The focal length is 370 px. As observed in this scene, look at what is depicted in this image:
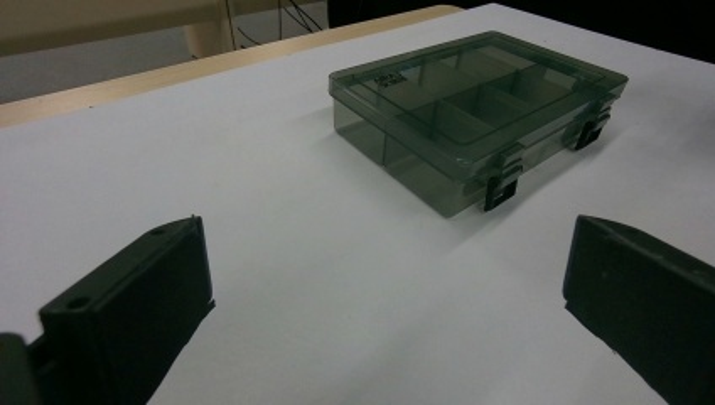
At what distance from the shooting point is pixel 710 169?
283 millimetres

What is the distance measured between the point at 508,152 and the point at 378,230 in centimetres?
9.0

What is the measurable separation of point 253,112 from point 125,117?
10.5cm

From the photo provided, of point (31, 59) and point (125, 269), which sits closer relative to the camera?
point (125, 269)

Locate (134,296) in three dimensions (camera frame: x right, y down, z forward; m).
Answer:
(-0.038, 0.016, 0.062)

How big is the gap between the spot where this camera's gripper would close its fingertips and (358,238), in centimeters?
10.4

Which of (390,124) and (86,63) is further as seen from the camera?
(86,63)

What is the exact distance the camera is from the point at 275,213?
229mm

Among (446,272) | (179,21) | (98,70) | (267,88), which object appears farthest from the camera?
(98,70)

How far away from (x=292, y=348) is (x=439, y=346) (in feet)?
0.221

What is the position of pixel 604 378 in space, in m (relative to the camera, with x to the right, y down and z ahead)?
(0.110, 0.078, 0.162)

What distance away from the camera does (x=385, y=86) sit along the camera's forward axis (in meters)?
0.288

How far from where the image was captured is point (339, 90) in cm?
26.2

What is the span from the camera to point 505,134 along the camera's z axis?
8.70 inches

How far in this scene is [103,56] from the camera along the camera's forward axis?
6.516 ft

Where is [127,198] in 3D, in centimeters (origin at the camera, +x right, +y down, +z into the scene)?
(-14.7, -0.3, 23.2)

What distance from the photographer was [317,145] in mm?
286

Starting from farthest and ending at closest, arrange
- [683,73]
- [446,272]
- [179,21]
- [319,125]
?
[179,21] → [683,73] → [319,125] → [446,272]

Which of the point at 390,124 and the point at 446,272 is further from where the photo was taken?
the point at 390,124

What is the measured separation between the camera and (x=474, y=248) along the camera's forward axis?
8.46 inches

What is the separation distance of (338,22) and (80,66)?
1405 millimetres

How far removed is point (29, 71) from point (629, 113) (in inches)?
95.88

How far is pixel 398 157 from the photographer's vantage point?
24.2 centimetres

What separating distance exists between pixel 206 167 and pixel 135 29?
1.498 m

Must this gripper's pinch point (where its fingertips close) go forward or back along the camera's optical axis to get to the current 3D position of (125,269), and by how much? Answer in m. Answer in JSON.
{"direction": "back", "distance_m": 0.049}

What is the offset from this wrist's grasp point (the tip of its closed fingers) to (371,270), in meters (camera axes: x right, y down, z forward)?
(-0.002, 0.030, 0.086)

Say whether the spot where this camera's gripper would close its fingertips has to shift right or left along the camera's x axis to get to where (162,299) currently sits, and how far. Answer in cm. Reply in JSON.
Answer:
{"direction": "left", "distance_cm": 4.7}
